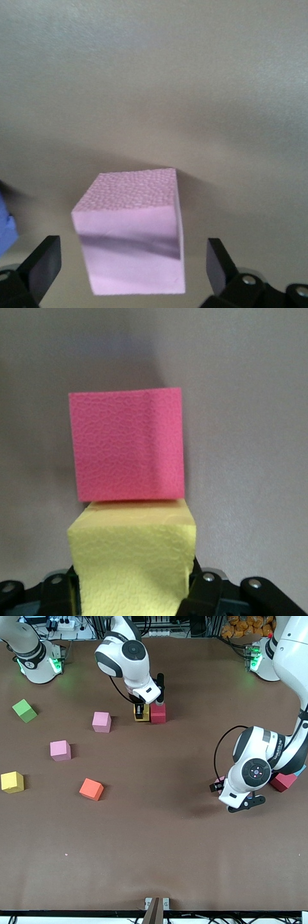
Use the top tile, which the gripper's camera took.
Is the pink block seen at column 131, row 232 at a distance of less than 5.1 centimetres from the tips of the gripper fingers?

Yes

